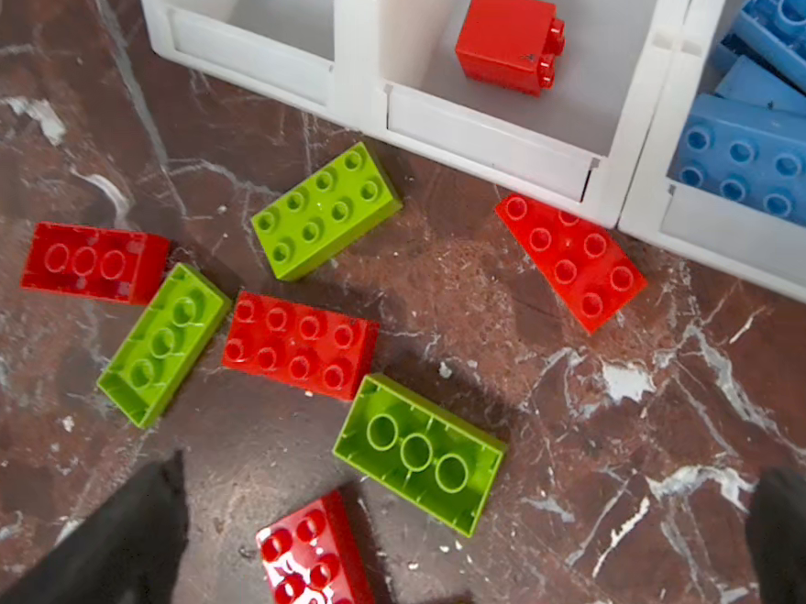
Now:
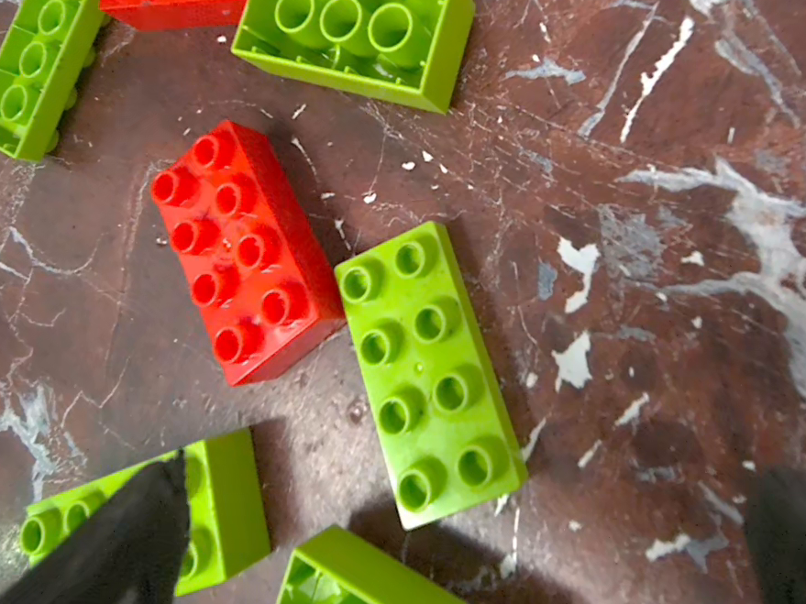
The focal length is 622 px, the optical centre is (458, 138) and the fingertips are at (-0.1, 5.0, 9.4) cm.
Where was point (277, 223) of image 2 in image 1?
[352, 595]
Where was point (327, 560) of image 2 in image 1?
out of view
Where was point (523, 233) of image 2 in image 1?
out of view
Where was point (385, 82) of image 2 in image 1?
[445, 519]
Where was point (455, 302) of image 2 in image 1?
out of view
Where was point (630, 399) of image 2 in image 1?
out of view
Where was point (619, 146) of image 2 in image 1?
[591, 579]
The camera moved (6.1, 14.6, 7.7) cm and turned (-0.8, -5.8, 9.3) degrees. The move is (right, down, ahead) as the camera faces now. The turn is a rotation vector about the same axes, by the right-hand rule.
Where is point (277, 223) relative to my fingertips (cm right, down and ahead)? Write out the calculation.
Match in image 1: (352, 595)
Lens distortion: small, but non-square pixels can throw off triangulation
Depth by eye ≈ 17.1 cm
Right of the camera = (x - centre x) * depth / focal length = (277 - 458) * 17.1 / 622 = -5.0 cm
Down from the camera = (y - centre y) * depth / focal length = (223 - 138) * 17.1 / 622 = 2.3 cm
From the fingertips = (right, down, depth) - fingertips = (-5.0, 2.3, 17.1) - (-0.1, 5.0, 9.4) = (-4.9, -2.7, 7.7) cm
Would the fingertips close on that exact spot? no
